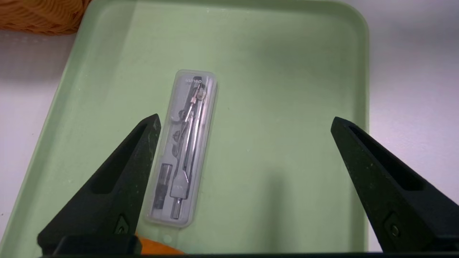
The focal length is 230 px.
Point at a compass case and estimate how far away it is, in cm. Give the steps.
Location: (187, 148)
Opposite edges: (166, 223), (201, 71)
Apparent size = √((201 − 166)² + (223 − 71)²) = 156 px
Physical size ≈ 12.8 cm
Depth = focal length × physical size ÷ apparent size = 230 × 12.8 ÷ 156 = 18.9 cm
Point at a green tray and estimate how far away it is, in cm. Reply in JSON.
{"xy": [287, 71], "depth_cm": 20.6}
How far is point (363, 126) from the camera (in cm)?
18.8
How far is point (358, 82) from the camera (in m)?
0.20
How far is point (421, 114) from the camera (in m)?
0.19
